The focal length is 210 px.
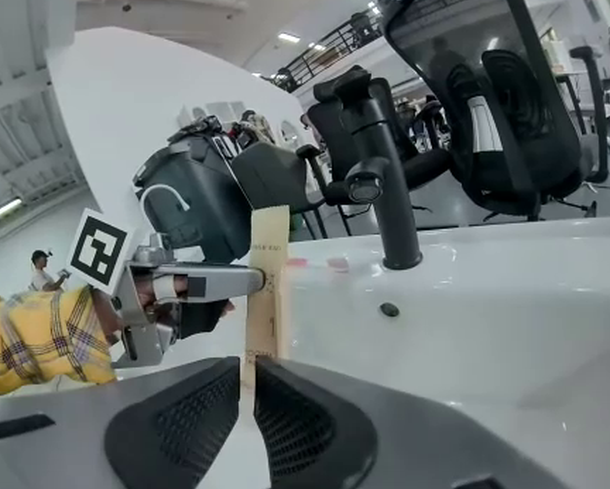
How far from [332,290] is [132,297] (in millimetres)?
216

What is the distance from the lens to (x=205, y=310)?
0.212 meters

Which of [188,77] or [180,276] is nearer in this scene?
[180,276]

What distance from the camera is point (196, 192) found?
104.4 centimetres

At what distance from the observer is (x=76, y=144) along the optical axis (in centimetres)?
83.4

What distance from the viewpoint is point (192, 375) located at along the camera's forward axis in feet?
0.227

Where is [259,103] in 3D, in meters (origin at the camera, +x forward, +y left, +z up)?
(3.113, 0.645, 2.324)

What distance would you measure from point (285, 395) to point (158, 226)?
144.1 cm

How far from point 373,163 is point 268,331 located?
17.6 centimetres

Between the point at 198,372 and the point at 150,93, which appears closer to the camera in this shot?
the point at 198,372

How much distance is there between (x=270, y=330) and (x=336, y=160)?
121.0 cm

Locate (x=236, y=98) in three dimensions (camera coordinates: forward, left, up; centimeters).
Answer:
(272.9, 90.8, 220.9)

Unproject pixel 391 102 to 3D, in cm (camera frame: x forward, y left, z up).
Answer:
(110.5, -52.5, 79.0)

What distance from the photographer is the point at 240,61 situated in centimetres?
458.8

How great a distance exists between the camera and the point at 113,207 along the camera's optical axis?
1.049 m

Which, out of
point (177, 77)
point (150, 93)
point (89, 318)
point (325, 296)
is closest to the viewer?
point (89, 318)

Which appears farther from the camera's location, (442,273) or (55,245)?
(55,245)

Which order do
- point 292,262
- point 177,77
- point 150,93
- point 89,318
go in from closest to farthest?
point 89,318
point 292,262
point 150,93
point 177,77

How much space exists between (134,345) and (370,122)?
31.4 centimetres

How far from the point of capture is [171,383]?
0.194 feet

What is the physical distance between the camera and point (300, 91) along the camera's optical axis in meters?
5.159

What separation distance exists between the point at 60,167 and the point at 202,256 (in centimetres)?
378.5

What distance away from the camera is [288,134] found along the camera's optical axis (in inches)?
143.77
